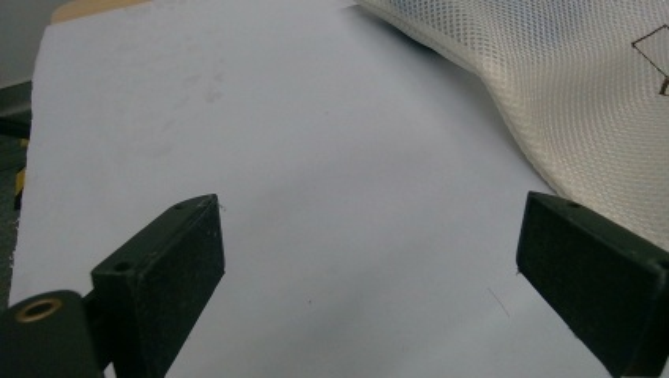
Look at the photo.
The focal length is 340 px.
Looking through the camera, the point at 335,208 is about 0.177 meters away.
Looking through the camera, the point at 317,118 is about 0.218 meters away.
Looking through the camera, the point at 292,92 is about 0.236 meters away.
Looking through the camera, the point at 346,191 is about 0.184 meters away.
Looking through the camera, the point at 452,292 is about 0.148 meters away.
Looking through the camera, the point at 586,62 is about 0.216 meters away.
